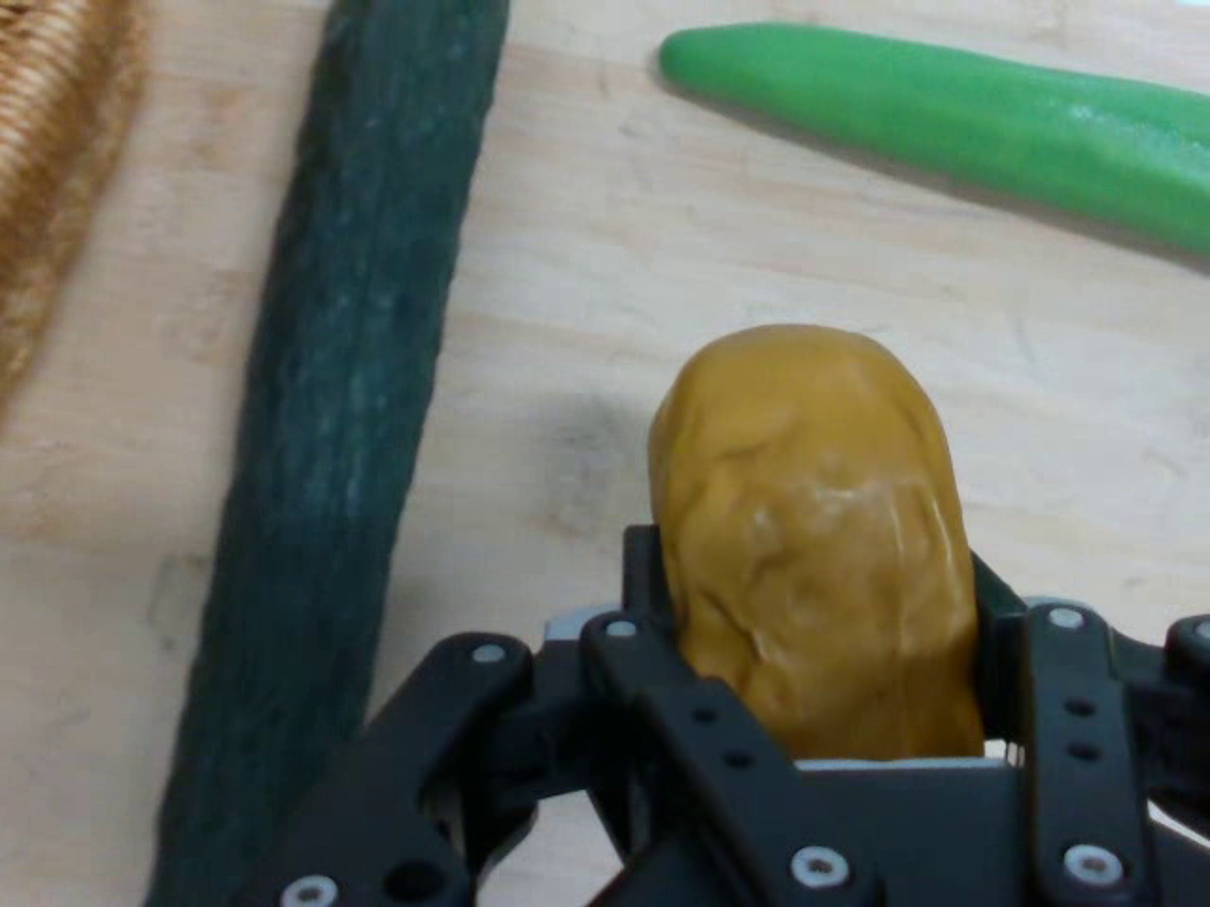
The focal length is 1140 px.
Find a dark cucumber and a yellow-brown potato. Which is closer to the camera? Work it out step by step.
Dark cucumber: pixel (346, 341), depth ≈ 23.6 cm
Yellow-brown potato: pixel (804, 490), depth ≈ 16.0 cm
Compare the depths: 16.0 < 23.6
Closer to the camera: yellow-brown potato
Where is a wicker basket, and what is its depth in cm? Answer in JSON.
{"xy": [72, 61], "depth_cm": 26.8}
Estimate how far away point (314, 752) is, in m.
0.22
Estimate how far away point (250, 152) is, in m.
0.28
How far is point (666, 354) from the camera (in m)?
0.27
